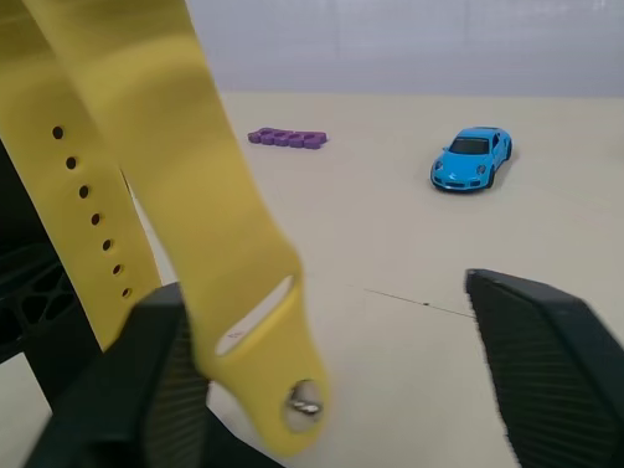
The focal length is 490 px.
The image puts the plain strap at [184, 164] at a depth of 7.1 cm.
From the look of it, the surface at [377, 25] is 82.4 cm from the camera.
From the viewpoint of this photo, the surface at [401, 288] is 27.7 cm away.
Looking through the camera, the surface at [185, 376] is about 7.1 cm away.
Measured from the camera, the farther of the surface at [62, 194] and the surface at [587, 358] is the surface at [62, 194].
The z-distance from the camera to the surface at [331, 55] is 88.8 cm.
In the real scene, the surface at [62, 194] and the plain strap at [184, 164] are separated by 5.1 cm, point to point.
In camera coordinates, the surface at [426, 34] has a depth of 79.2 cm.
